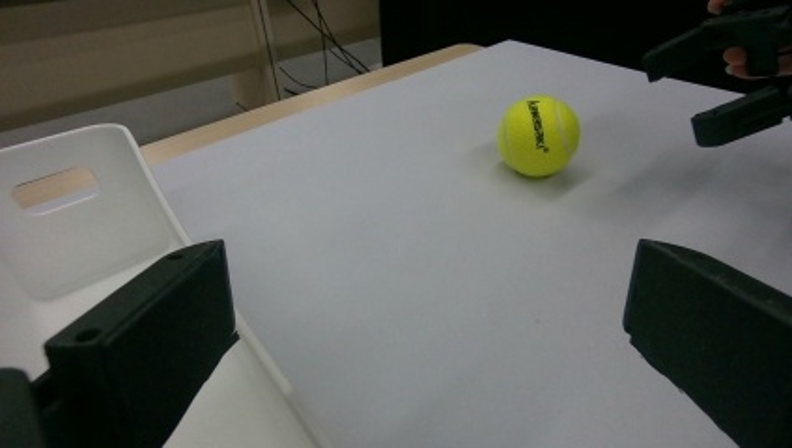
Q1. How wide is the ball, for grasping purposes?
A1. roughly 0.065 m

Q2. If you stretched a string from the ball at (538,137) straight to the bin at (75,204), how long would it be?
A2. Close to 0.329 m.

